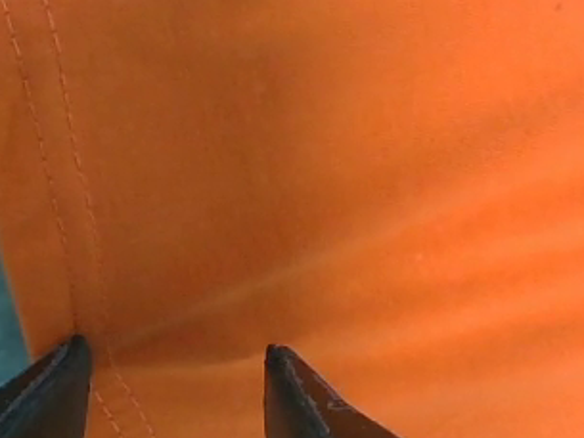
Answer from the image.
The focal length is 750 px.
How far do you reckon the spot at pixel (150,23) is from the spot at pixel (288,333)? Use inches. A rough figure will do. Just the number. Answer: 3
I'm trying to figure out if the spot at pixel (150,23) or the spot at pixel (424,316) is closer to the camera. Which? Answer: spot at pixel (150,23)
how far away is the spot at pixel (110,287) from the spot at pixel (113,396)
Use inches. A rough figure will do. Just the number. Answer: 1
